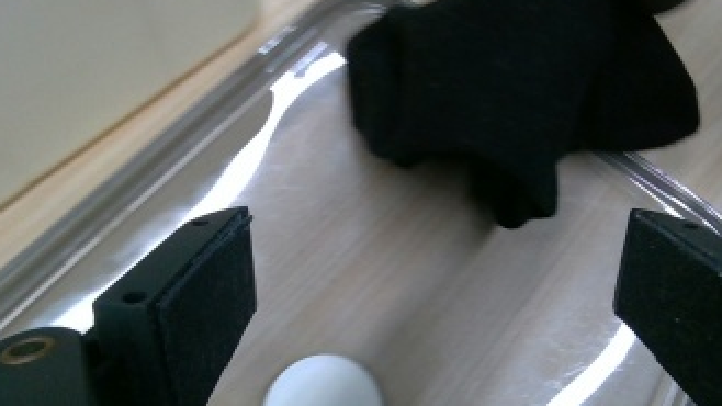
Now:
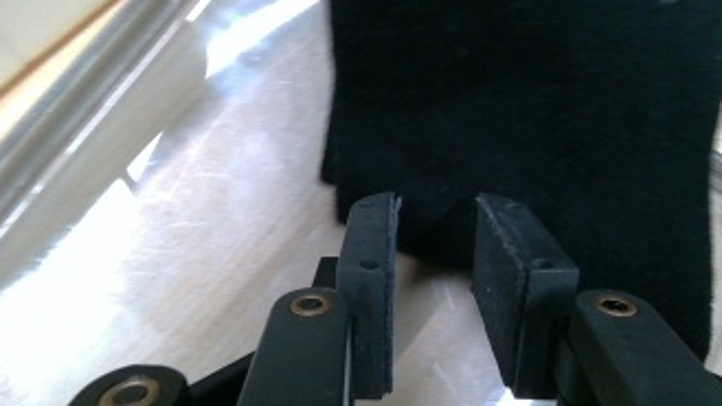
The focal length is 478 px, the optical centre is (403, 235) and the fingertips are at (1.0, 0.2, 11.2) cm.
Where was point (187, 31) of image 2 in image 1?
[268, 83]
